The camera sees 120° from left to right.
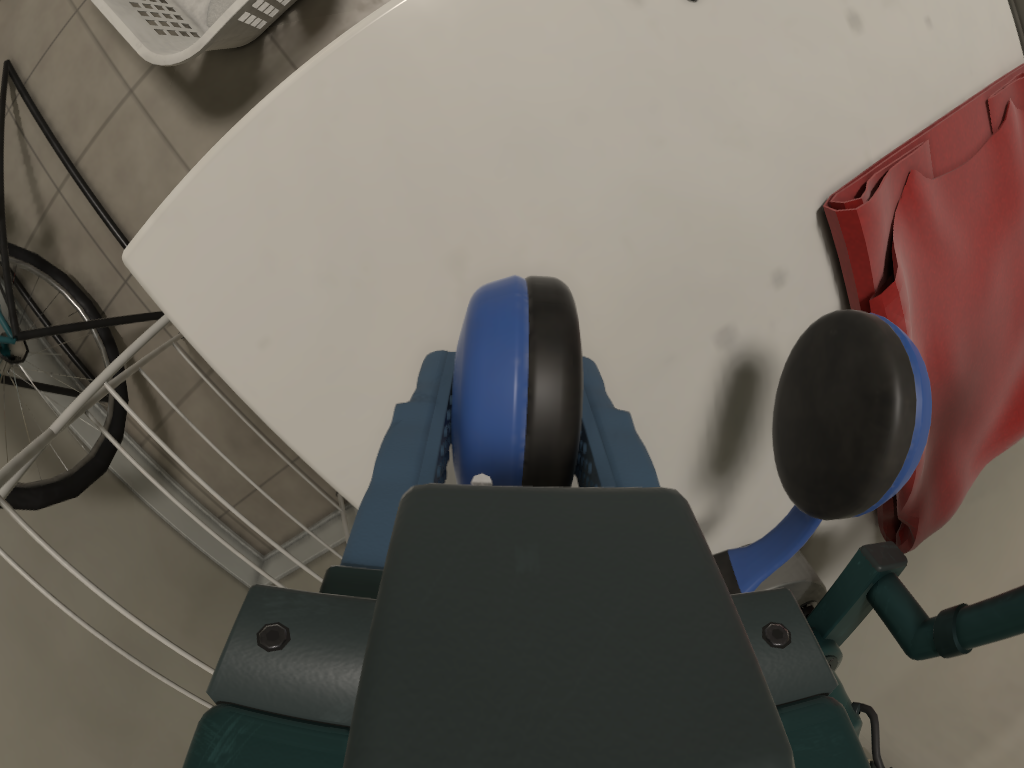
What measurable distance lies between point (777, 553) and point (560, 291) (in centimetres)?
17.5

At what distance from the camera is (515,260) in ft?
0.689

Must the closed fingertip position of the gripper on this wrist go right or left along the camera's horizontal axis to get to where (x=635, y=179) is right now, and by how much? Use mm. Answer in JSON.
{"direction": "right", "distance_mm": 55}

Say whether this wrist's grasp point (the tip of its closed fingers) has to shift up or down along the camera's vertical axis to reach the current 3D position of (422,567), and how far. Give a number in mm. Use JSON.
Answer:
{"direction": "down", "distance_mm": 19}

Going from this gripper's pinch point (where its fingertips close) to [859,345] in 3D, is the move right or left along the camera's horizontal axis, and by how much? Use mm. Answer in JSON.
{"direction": "right", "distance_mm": 116}

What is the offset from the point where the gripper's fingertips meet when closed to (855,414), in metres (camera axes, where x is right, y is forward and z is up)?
(0.114, -0.034, -0.013)

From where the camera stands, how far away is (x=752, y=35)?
169mm

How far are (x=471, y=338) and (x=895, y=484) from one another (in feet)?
0.482

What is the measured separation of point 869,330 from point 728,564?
144 millimetres

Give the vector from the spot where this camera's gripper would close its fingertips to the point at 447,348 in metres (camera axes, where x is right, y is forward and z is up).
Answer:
(-0.029, 0.056, 0.013)

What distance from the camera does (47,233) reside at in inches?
32.49

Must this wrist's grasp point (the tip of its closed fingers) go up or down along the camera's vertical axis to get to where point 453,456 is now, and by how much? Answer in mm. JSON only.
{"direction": "down", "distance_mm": 23}

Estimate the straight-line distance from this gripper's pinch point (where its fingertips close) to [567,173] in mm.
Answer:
94

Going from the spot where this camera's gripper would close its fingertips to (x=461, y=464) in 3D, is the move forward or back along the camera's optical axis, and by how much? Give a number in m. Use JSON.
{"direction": "back", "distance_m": 0.045}

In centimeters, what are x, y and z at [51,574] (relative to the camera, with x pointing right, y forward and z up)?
(-104.2, 69.8, -43.1)

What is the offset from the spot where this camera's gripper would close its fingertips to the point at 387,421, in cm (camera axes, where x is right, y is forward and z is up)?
(-6.1, 7.0, -2.2)

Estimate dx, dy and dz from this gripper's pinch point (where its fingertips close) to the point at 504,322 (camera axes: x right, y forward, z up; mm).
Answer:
(-1, -50, 12)

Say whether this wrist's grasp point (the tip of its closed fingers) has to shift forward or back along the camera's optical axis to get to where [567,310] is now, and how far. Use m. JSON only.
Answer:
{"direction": "back", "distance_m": 0.048}

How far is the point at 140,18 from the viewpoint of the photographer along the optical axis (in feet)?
1.729

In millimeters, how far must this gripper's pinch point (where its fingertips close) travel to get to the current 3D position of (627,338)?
89
